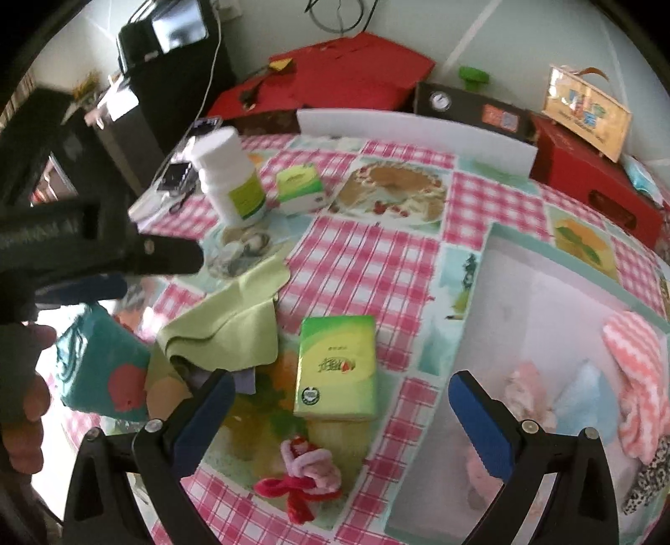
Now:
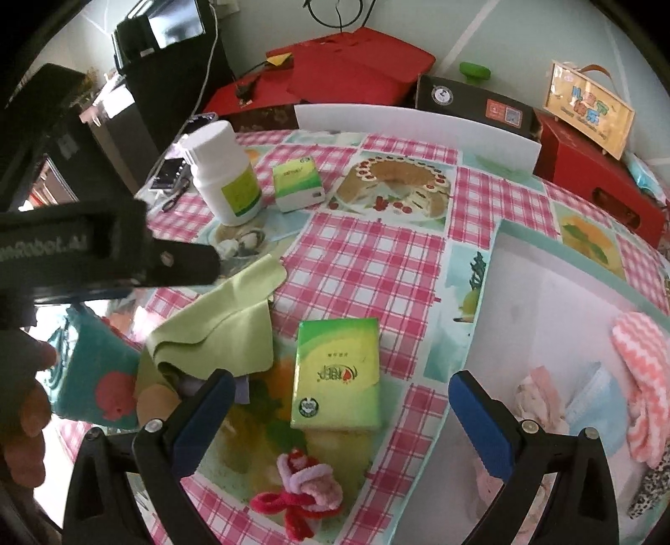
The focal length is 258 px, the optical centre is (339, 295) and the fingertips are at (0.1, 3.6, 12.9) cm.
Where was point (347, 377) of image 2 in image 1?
[346, 368]
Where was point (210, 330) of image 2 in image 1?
[219, 326]
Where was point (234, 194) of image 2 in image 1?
[240, 199]
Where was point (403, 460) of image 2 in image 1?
[398, 447]
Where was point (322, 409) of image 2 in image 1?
[323, 398]
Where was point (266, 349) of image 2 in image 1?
[271, 344]
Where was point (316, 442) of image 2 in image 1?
[317, 429]
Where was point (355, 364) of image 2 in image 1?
[353, 357]
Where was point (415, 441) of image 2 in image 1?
[409, 429]
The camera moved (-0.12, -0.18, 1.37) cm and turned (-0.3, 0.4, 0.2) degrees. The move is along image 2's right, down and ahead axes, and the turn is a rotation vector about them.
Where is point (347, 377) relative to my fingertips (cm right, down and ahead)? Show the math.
In image 1: (346, 368)
Lens distortion: too large to triangulate
Depth ≈ 13.0 cm
Right of the camera ≈ 0.4 cm
Down from the camera ≈ 4.3 cm
Offset = (right, down, depth) − fingertips = (0.4, 4.3, 13.0) − (0.1, 3.6, 12.9) = (0.3, 0.7, 0.1) cm
Is that point where the fingertips would close? yes
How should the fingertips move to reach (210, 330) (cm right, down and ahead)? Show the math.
In image 1: (219, 326)
Lens distortion: small
Corrected for the turn = (219, 326) rotated by (0.3, -0.4, -0.2) degrees = (217, 325)
Parallax in x = 217 − 210 = 7 px, too small to triangulate
Depth ≈ 16.4 cm
Right of the camera ≈ -9.0 cm
Down from the camera ≈ 2.4 cm
Offset = (right, down, depth) − fingertips = (-9.0, 2.4, 16.4) − (0.1, 3.6, 12.9) = (-9.1, -1.2, 3.5) cm
Is that point where the fingertips would close? no
